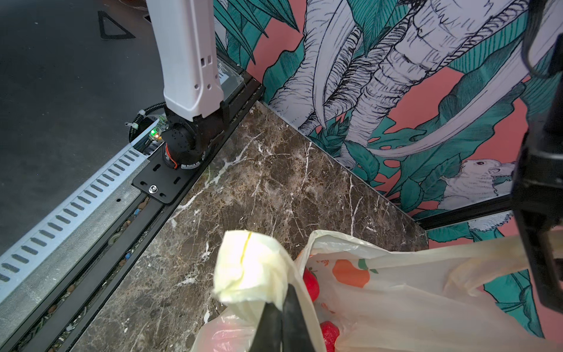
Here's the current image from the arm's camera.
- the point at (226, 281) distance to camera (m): 0.070
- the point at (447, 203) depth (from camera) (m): 0.656
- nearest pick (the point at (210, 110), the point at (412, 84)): point at (210, 110)
